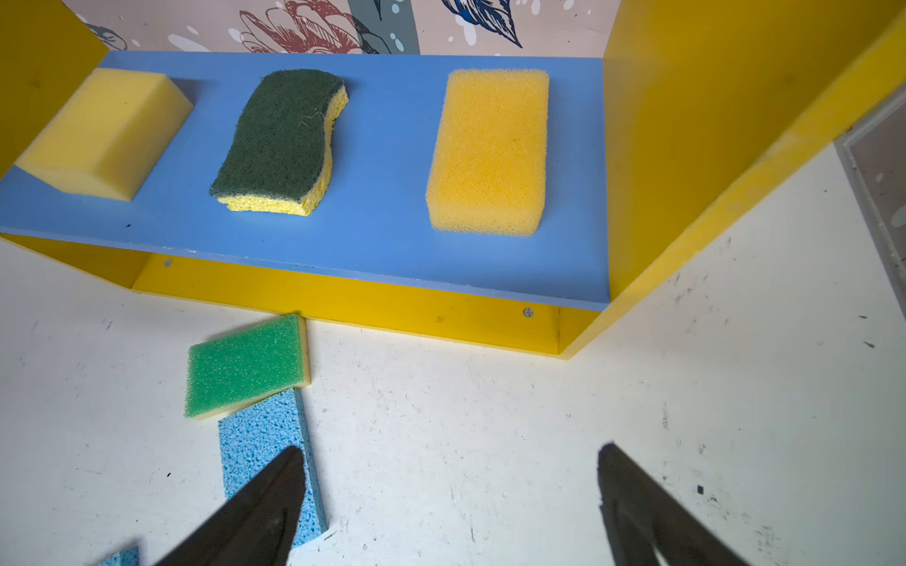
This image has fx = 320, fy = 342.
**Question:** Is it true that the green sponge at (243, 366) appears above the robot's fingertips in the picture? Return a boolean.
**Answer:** true

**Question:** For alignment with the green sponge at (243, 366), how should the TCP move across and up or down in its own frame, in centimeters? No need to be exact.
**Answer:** left 20 / down 13

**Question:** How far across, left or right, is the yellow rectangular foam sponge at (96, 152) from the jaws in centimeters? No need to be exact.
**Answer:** left 25

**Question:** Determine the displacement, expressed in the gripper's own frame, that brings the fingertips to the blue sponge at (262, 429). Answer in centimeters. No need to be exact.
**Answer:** left 17 / down 16 / forward 15

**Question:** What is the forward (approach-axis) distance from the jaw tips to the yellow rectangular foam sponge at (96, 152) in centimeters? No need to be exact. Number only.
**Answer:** 18

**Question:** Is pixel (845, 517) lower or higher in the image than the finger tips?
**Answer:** lower

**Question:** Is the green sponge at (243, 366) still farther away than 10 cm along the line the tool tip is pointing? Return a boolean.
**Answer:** true

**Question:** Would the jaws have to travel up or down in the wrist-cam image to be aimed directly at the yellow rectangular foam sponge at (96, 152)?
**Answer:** up

